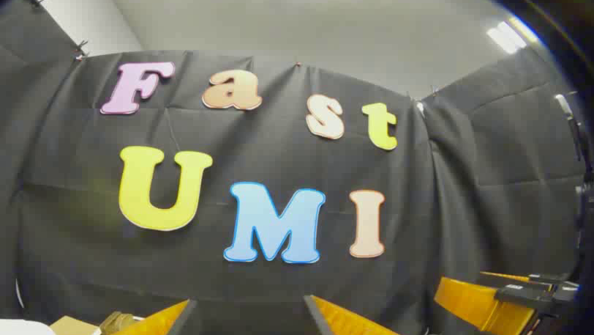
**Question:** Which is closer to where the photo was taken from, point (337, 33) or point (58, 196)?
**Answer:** Point (58, 196).

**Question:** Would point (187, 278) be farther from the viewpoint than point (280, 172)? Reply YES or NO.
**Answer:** NO.

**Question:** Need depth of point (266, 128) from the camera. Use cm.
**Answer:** 93.3 centimeters.

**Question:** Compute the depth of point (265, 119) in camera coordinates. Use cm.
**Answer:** 94.7 centimeters.

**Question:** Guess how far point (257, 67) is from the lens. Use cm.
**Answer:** 102.9 centimeters.

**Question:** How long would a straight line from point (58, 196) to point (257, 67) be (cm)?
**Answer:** 109.8 centimeters.

